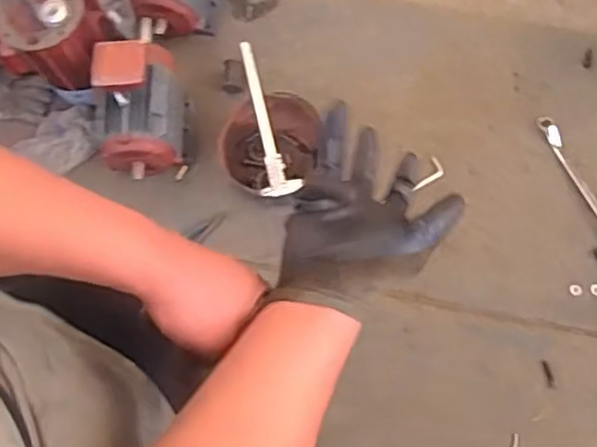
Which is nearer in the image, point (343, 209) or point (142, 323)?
point (343, 209)

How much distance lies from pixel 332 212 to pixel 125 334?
10.34 inches

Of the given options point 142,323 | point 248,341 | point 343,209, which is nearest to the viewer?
point 248,341

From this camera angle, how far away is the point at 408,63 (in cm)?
162.4

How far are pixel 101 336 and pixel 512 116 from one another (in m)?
1.182

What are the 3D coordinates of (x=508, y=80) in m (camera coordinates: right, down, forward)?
(0.513, -0.347, 1.573)

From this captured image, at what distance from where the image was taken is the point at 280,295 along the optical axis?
1.644 feet

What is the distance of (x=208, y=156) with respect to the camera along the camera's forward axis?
62.19 inches

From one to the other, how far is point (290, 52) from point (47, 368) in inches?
52.62

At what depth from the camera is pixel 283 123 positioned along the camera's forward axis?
158.0 centimetres

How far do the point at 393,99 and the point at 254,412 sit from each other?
1.268 metres

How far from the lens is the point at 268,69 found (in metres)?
1.682

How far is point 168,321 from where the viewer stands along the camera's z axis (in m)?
0.490

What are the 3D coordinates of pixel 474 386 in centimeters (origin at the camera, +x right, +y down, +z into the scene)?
(37.6, 34.6, 136.9)

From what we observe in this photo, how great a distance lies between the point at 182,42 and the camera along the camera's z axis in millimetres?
1725

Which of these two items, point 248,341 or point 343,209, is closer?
point 248,341

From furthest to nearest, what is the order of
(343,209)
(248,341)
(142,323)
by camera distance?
(142,323) > (343,209) > (248,341)

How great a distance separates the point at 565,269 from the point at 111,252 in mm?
1215

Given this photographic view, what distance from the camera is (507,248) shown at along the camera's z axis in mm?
1469

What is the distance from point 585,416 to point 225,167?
0.965 meters

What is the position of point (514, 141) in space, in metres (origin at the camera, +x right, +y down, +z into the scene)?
(0.516, -0.195, 1.537)

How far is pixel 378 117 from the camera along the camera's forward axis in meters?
1.592
